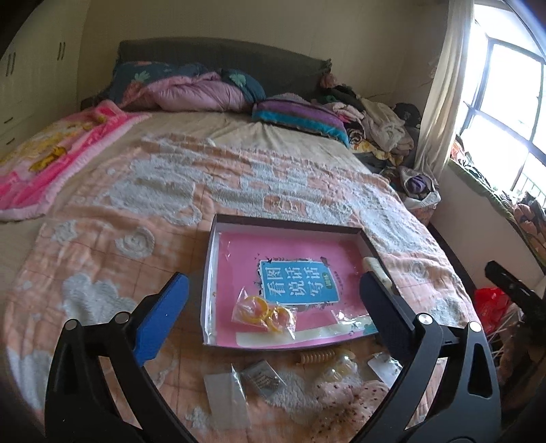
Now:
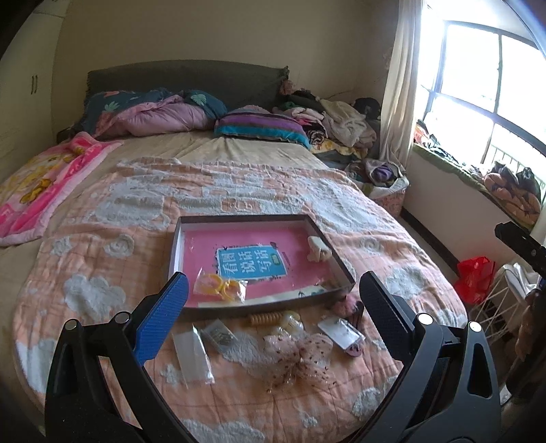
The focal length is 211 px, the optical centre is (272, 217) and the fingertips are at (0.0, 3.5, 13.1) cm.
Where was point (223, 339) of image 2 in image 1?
[269, 384]
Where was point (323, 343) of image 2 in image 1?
[380, 391]
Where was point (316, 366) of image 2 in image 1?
[365, 411]
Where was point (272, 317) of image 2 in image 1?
[325, 355]
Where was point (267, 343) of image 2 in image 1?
[317, 387]
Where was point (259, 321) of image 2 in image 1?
[310, 361]
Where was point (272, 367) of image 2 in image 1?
[320, 414]
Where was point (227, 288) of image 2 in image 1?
[275, 317]
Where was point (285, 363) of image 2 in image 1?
[335, 411]
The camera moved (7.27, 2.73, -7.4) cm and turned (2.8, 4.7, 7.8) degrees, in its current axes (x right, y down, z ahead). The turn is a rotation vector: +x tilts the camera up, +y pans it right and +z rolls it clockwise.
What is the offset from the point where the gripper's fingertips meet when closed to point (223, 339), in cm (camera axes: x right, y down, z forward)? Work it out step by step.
Same point in image 1: (269, 384)
Lens distortion: too large to triangulate
Depth by eye ≈ 23.8 cm
Right of the camera ≈ -6.5 cm
Down from the camera ≈ 16.1 cm
From the fingertips = (right, down, depth) - fingertips = (-6.5, 16.1, 23.8) - (0.0, 3.5, 13.1) = (-6.5, 12.6, 10.7) cm
Between the fingers? no
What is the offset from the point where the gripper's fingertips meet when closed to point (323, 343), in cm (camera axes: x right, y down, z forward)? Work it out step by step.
Same point in image 1: (380, 391)
Lens distortion: too large to triangulate
Depth by eye ≈ 22.8 cm
Right of the camera ≈ 6.5 cm
Down from the camera ≈ 16.1 cm
From the fingertips = (right, down, depth) - fingertips = (6.5, 16.1, 22.8) - (0.0, 3.5, 13.1) = (6.5, 12.6, 9.7) cm
Between the fingers? no
